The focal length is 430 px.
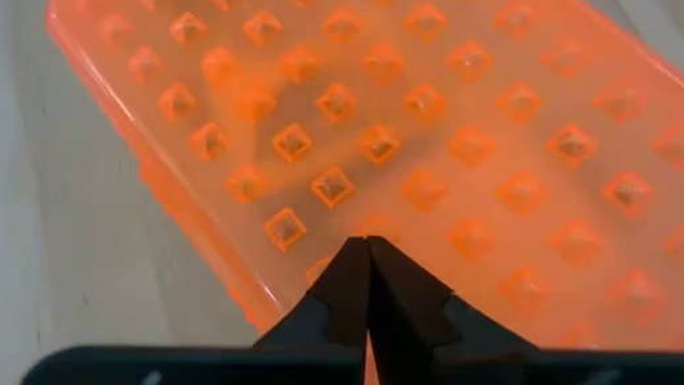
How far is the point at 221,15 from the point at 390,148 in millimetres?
71

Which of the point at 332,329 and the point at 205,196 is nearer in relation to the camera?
the point at 332,329

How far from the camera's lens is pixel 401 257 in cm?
9.4

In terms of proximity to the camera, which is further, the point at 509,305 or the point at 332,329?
the point at 509,305

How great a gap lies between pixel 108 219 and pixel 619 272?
179 millimetres

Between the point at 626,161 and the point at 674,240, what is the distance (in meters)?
0.02

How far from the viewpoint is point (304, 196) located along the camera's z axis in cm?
12.5

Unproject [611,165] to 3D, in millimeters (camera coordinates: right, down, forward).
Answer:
(75, -7, 123)

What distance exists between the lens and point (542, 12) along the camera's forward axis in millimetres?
133

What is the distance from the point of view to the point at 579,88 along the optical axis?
128 millimetres

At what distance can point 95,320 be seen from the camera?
0.16 metres

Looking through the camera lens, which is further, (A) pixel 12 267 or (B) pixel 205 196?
(A) pixel 12 267

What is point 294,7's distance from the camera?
139mm

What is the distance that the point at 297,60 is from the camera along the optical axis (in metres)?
0.14

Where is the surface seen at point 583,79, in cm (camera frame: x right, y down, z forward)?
(7.1, -3.3, 12.8)

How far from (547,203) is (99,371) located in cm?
11.7

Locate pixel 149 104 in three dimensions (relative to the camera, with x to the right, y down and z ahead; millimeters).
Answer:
(-61, -28, 133)

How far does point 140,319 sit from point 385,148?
11.2 cm

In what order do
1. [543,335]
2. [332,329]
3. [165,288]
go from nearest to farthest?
1. [332,329]
2. [543,335]
3. [165,288]

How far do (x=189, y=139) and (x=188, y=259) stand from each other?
5.5 cm

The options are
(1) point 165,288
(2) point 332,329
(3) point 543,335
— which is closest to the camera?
(2) point 332,329

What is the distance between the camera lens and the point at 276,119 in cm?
13.1

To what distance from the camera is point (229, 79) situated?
135 mm
